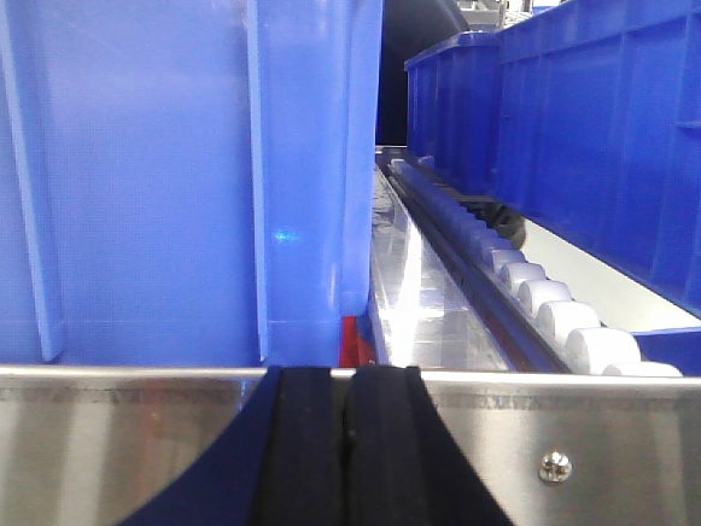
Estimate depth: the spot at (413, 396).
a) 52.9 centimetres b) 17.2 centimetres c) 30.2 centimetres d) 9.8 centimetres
d
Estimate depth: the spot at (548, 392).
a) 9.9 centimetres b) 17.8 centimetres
b
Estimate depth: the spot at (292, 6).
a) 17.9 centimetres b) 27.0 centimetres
a
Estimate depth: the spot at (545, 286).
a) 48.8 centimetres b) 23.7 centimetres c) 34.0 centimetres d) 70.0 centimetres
c
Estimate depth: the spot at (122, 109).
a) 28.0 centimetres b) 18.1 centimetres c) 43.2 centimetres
b
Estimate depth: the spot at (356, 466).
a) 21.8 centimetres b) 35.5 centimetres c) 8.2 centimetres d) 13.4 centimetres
c
